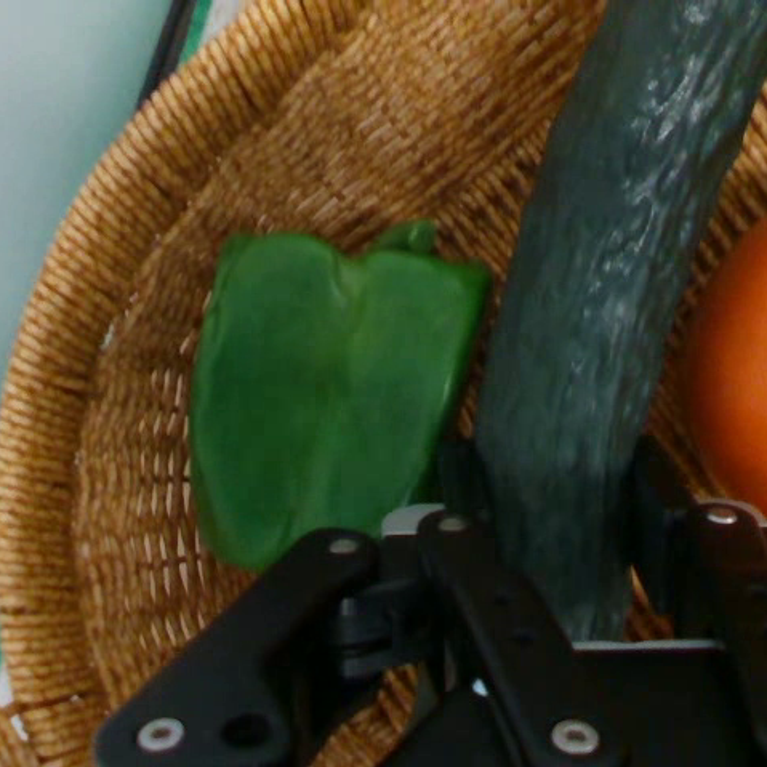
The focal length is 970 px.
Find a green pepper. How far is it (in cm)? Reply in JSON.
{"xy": [330, 372], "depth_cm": 20.0}
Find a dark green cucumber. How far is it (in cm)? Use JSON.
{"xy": [646, 135], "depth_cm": 16.3}
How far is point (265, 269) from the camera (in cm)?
20.1
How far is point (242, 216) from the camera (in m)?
0.225
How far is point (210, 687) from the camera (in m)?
0.111
